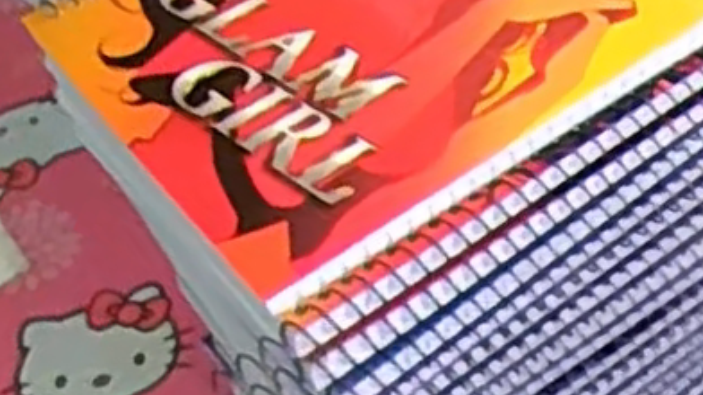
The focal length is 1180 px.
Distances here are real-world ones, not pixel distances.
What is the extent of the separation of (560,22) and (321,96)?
6.8 centimetres

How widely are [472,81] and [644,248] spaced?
0.075 m

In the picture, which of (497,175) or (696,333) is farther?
(696,333)

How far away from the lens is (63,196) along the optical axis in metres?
0.697

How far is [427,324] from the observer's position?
0.291m

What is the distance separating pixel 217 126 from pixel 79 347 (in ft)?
1.103

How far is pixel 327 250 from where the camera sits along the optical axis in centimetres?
27.9

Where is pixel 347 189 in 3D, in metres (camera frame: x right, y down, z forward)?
(-0.001, -0.002, 0.292)

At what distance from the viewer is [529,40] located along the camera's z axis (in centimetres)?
31.7

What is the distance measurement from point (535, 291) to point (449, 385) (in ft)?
0.112

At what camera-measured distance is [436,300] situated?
0.946 ft

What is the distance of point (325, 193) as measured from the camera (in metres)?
0.292

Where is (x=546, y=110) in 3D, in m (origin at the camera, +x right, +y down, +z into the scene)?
(0.050, -0.022, 0.298)

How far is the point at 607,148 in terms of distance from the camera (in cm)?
29.7

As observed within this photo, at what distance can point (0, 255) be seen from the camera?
0.674 metres

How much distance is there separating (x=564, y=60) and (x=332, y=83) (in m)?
0.063

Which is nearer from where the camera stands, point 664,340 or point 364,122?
point 364,122

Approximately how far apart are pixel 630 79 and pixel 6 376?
0.413 m

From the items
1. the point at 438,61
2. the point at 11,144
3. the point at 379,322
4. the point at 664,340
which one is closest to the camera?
the point at 379,322

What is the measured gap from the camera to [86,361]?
618 mm

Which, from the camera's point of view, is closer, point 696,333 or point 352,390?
point 352,390

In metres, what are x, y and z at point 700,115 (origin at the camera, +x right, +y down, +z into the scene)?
(0.095, -0.022, 0.314)

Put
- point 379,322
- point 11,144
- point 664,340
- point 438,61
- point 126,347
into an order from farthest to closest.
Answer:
point 11,144
point 126,347
point 664,340
point 438,61
point 379,322
